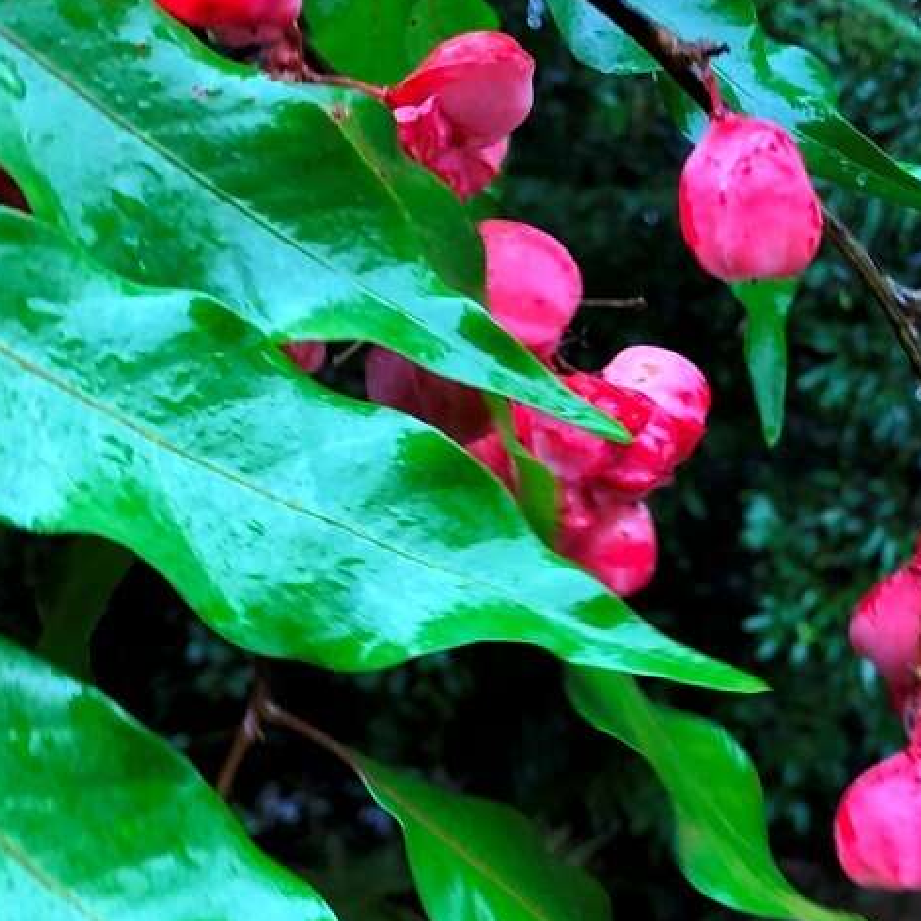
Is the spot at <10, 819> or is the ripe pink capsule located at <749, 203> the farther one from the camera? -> ripe pink capsule located at <749, 203>
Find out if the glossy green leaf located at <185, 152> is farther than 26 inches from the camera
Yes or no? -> No.
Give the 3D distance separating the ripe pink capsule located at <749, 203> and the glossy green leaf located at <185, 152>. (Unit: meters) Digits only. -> 0.087
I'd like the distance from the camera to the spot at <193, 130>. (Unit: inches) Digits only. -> 12.3
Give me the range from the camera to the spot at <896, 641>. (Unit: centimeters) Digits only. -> 40.9
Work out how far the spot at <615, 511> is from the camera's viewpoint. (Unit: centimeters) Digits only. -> 37.1
